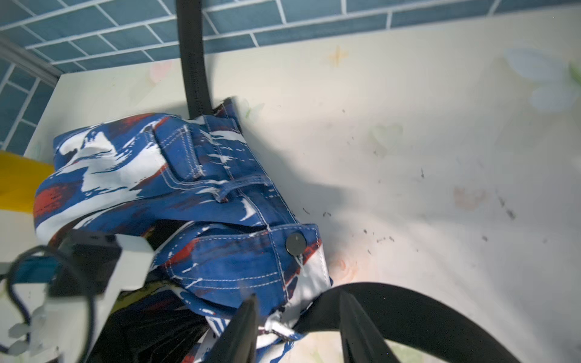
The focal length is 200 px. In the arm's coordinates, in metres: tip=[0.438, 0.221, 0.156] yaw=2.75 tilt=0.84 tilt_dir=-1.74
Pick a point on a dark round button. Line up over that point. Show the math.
Dark round button: pixel (296, 243)
Going straight down, the gripper lands at: (314, 288)
Error right in the image ≈ -0.011 m
Error up in the image ≈ 0.031 m
Image right, in the arm's axes = (cos(yaw), sin(yaw)) = (cos(2.75), sin(2.75)) = (-0.924, 0.382)
Image up, in the arm's axes = (-sin(yaw), cos(yaw)) = (-0.382, -0.924)
Move = error right × image right + error up × image up = -0.011 × (-0.924, 0.382) + 0.031 × (-0.382, -0.924) = (-0.002, -0.033) m
Target = tip + move = (0.438, 0.221) + (-0.002, -0.033) = (0.436, 0.188) m
Distance to move = √((-0.002)² + (-0.033)²) = 0.033 m
Lined up before the move (within 0.02 m)? 0.033 ≥ 0.02, so no
